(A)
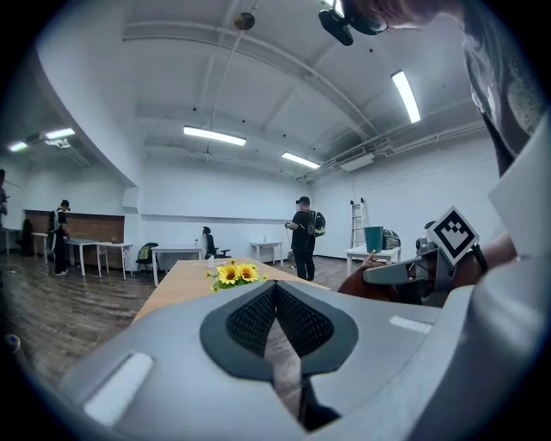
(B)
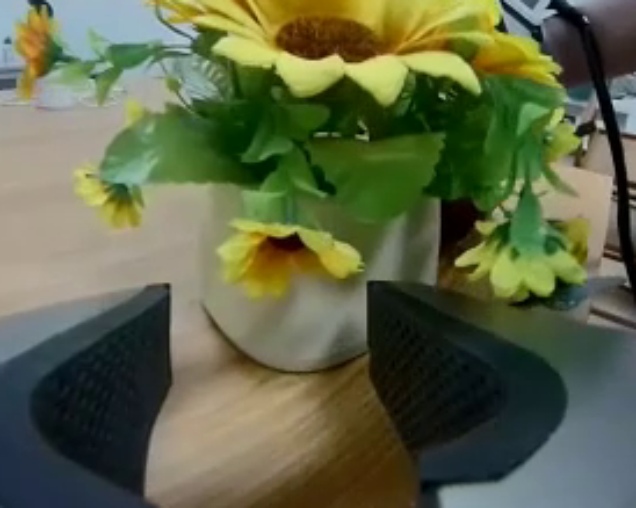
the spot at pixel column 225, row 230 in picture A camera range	3.48 m
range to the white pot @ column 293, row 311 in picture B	0.14 m
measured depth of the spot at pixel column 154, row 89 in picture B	0.77 m
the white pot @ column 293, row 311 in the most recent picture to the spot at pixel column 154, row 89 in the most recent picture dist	0.87 m
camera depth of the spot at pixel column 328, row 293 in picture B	0.14 m
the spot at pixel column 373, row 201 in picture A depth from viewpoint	3.19 m
